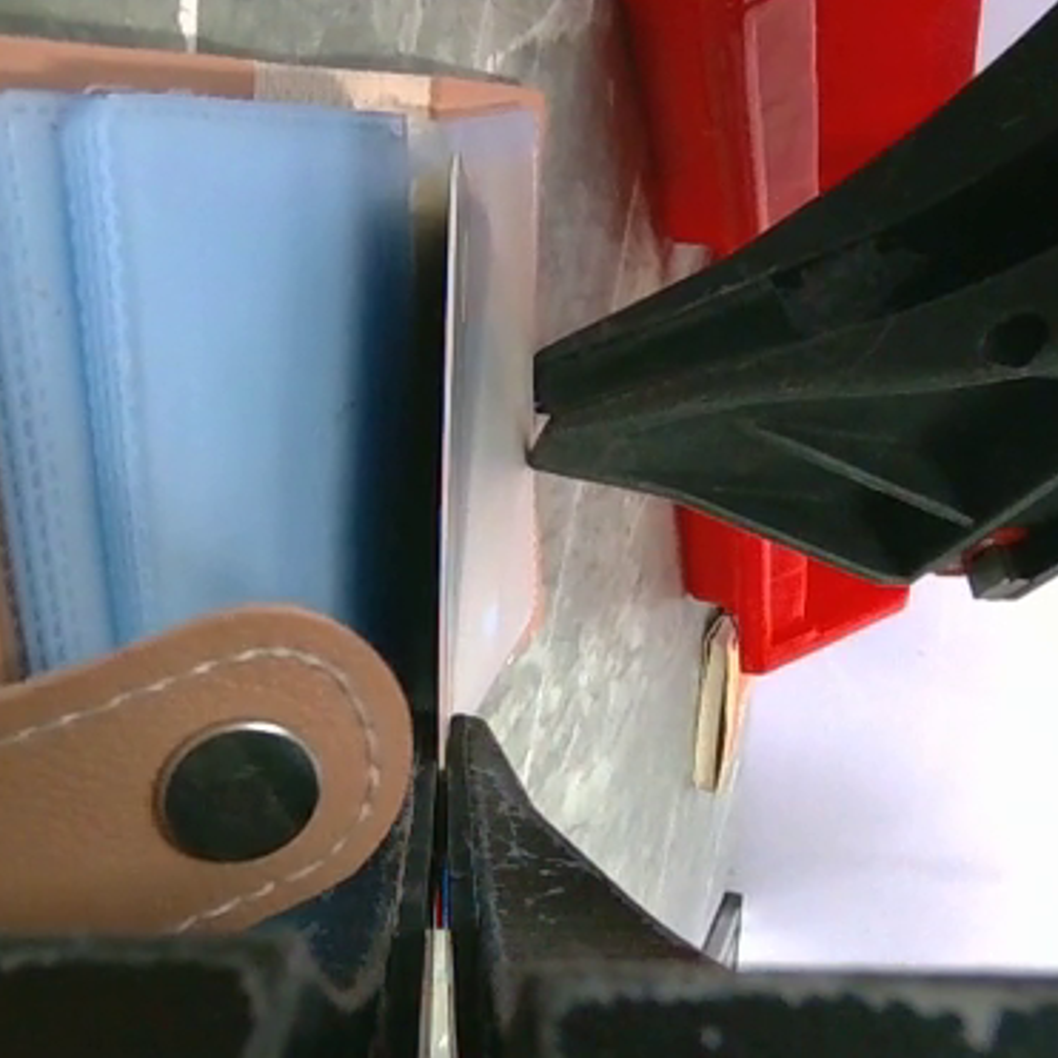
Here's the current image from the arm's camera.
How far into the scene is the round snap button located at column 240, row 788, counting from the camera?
~8.0 cm.

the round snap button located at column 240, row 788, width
~1.1 cm.

